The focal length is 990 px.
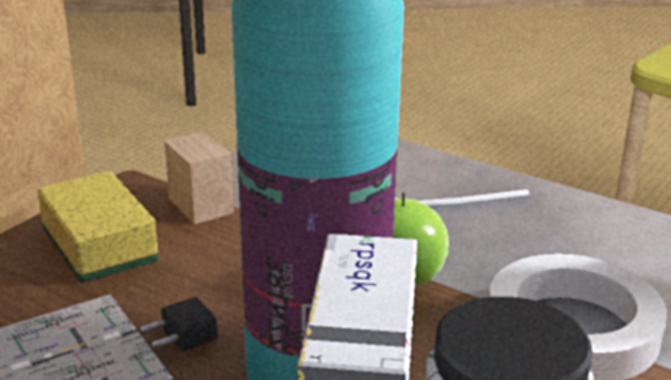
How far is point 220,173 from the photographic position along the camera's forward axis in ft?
2.514

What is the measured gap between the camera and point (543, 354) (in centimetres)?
43.0

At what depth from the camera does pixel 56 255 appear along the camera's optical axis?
729mm

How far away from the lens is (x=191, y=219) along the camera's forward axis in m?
0.776

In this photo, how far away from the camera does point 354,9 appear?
0.473 m

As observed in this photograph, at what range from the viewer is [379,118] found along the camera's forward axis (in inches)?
19.89

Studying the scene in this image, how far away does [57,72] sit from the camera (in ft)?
3.766

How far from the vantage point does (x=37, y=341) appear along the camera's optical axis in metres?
0.618

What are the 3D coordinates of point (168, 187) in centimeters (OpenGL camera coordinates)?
(-13.6, 0.2, -80.3)

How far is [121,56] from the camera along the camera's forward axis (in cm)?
285.2

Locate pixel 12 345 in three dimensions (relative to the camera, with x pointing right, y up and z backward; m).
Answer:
(-0.203, -0.098, -0.614)
